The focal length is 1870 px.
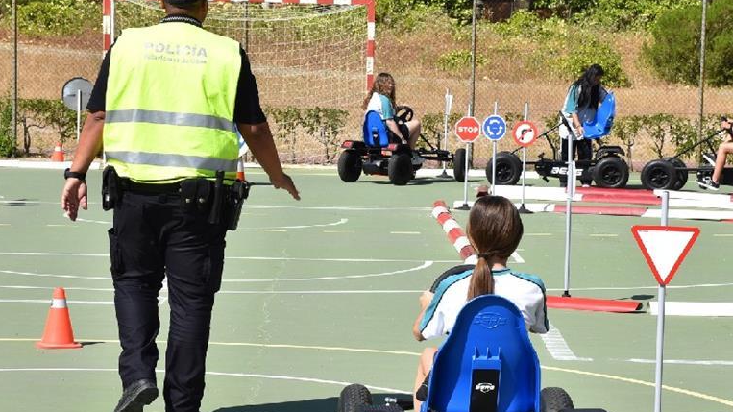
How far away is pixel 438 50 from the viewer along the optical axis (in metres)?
40.4

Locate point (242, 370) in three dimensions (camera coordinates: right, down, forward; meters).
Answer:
(-0.71, 0.94, 10.75)

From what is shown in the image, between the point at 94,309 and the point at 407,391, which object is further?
the point at 94,309

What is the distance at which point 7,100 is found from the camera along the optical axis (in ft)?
106

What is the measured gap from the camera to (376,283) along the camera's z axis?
602 inches

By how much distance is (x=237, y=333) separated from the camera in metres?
12.2

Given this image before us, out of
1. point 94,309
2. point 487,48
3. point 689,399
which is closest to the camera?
point 689,399

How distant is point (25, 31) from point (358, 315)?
1169 inches

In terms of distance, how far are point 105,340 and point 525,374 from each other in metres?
5.71

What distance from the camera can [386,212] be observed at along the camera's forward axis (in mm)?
22313

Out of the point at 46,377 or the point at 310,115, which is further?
the point at 310,115

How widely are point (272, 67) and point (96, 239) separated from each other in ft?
62.1

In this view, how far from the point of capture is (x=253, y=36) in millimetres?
37458

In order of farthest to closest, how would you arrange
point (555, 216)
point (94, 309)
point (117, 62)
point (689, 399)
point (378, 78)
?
point (378, 78) → point (555, 216) → point (94, 309) → point (689, 399) → point (117, 62)

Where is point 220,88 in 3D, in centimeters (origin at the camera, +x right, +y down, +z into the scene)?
(-66, -53, 852)

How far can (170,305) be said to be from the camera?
8614mm

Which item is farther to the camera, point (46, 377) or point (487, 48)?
point (487, 48)

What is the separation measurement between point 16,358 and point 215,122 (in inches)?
119

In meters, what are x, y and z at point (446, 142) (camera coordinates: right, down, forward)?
(1.21, -0.96, 28.35)

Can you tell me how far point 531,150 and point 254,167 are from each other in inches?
199

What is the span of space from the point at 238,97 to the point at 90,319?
15.4ft

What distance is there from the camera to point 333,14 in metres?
36.8

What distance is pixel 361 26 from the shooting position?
3806 cm
